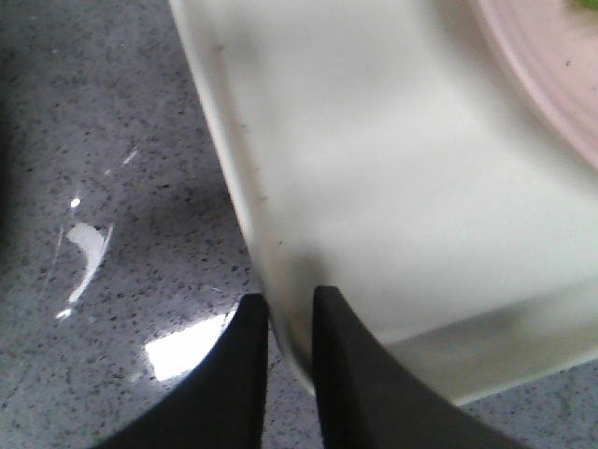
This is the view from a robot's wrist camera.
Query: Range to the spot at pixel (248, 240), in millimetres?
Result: 128
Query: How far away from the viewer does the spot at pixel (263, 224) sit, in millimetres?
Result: 128
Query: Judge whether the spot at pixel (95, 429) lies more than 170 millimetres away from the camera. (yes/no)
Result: Yes.
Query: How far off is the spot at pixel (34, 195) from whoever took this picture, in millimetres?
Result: 222
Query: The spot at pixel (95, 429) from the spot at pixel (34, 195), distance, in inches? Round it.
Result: 5
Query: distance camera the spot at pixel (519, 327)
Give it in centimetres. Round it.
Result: 13
